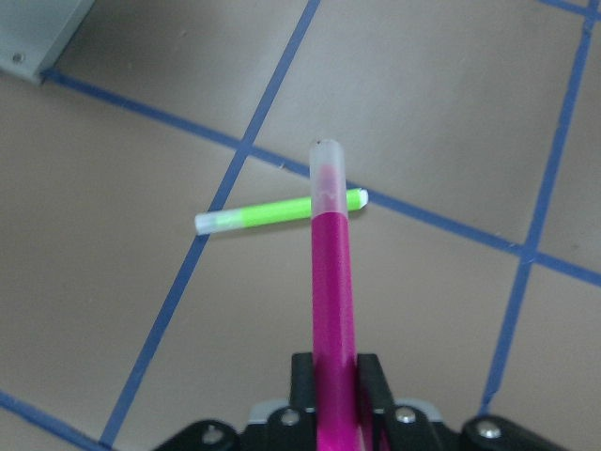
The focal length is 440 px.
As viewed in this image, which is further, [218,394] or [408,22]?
[408,22]

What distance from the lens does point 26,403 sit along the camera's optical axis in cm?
33.6

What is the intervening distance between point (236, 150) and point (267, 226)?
76 mm

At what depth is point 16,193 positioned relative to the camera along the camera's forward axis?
38.1 centimetres

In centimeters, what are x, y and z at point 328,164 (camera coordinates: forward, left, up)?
(18.4, -1.1, 2.6)

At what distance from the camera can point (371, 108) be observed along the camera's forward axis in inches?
15.59

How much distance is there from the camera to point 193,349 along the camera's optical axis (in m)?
0.343

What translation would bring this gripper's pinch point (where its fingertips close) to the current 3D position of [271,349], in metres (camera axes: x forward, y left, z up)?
(0.183, 0.036, -0.040)

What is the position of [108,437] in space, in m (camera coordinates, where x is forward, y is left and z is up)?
(0.328, 0.146, -0.160)

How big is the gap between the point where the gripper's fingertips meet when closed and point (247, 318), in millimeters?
197

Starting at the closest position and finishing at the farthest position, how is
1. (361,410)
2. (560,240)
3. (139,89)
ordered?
(361,410)
(560,240)
(139,89)

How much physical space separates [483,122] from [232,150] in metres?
0.225

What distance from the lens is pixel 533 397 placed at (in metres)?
0.331

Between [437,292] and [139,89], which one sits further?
[139,89]

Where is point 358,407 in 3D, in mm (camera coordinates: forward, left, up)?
(146, -19, -61)

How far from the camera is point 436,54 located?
410 mm

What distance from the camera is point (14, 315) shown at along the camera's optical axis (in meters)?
0.353

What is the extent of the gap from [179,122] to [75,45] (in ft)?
0.443

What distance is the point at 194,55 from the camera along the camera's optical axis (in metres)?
0.414

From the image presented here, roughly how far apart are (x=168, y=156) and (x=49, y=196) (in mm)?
108

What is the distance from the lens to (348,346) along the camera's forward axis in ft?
0.487

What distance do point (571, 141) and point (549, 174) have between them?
0.128 ft

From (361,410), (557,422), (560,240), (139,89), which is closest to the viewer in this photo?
(361,410)

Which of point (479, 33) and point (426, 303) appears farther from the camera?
point (479, 33)

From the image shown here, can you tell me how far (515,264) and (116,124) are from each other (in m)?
0.366

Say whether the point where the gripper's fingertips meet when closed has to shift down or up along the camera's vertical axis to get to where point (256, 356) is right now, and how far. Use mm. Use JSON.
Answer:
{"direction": "down", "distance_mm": 45}

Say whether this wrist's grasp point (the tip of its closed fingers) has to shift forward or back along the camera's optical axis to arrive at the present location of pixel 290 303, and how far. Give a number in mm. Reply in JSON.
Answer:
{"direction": "forward", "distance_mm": 191}
